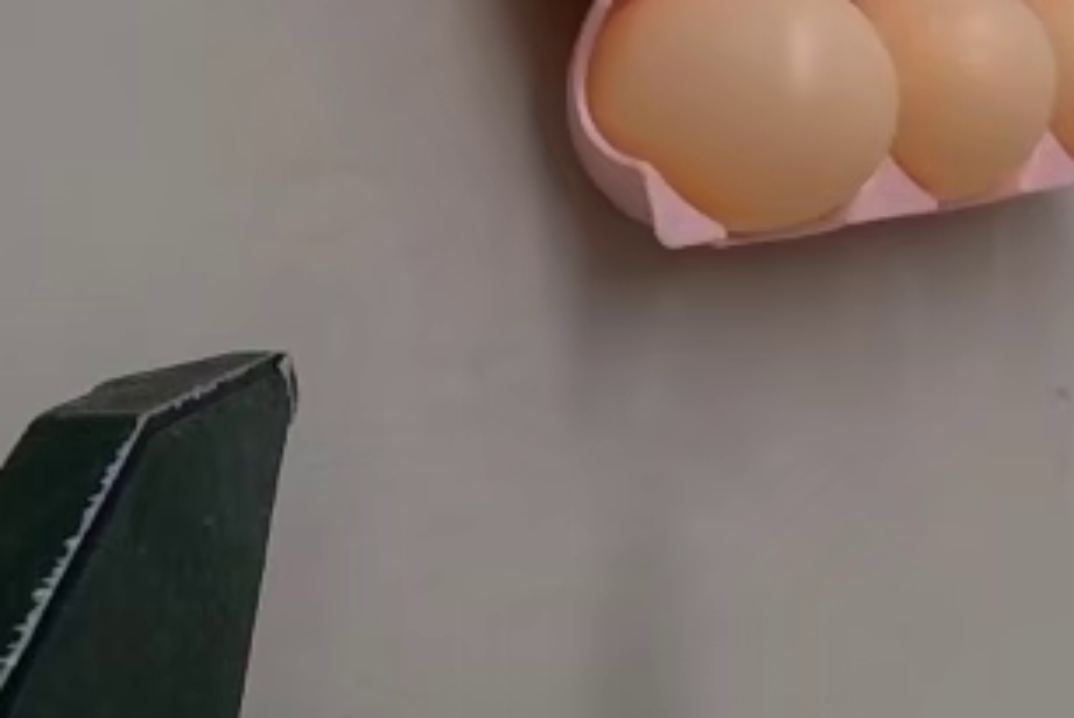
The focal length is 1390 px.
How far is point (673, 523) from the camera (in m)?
0.207
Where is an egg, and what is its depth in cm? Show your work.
Location: (739, 82)
Edges: (633, 0), (868, 176)
Apparent span = sqrt((868 - 633)^2 + (176 - 0)^2) = 294 px
True span: about 4.3 cm
Distance from the camera = focal length * true span / apparent span = 1390 * 4.3 / 294 = 20.3 cm
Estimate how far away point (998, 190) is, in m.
0.237
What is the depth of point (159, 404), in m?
0.080
